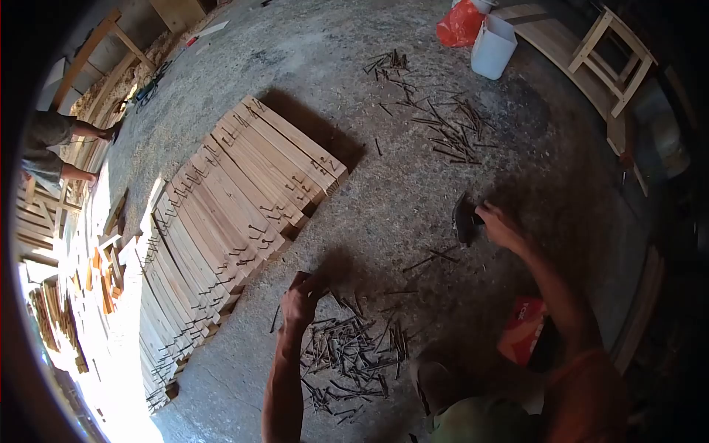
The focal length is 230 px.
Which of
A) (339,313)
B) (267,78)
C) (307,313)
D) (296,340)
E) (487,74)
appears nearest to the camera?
(296,340)

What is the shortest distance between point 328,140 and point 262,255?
33.0 centimetres

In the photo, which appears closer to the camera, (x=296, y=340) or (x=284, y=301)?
(x=296, y=340)

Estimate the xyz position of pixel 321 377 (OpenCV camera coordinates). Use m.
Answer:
(-0.108, 0.389, 0.465)

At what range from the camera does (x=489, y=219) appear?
0.428m

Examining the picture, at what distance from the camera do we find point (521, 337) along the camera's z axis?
1.216ft

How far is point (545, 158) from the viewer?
54.0cm

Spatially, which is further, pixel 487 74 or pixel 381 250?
pixel 487 74

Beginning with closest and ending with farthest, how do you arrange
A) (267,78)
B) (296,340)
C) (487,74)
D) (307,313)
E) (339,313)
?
(296,340)
(307,313)
(339,313)
(487,74)
(267,78)

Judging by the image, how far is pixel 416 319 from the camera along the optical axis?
0.483m

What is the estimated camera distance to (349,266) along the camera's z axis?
512 millimetres

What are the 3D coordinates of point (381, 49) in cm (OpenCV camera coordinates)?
(5.9, -62.3, 64.1)

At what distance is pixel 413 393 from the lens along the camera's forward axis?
0.450 m

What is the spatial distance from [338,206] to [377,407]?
0.539m

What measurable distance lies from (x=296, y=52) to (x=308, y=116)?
37.7cm

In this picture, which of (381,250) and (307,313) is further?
(381,250)

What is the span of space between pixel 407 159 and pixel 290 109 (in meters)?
0.379

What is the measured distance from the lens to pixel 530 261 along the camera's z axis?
341 millimetres

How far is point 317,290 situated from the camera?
48.3 cm

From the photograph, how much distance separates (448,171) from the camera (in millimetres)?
538

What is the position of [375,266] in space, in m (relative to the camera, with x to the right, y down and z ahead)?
(0.024, 0.101, 0.508)

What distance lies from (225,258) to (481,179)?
68.3 cm

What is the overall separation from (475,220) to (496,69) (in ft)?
1.780
